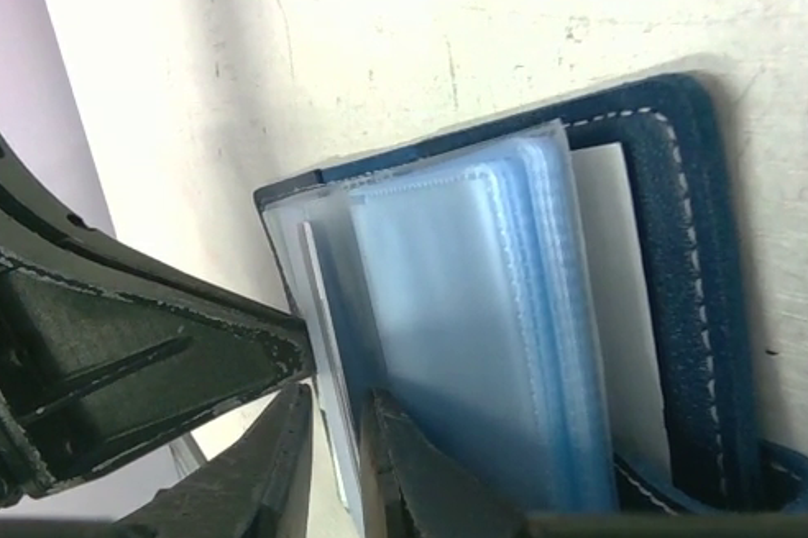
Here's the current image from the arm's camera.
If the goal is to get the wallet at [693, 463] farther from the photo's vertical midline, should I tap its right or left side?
Left.
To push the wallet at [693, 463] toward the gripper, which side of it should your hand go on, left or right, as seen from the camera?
Right.
